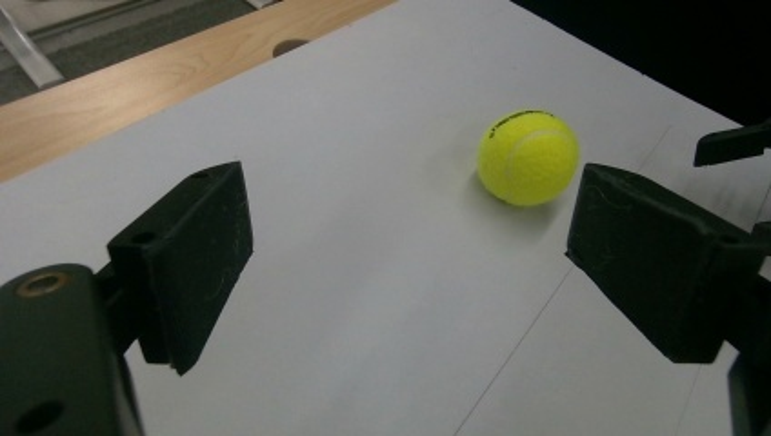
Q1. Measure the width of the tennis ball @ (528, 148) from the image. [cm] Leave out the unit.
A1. 6

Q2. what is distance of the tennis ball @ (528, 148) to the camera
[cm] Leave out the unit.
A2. 25

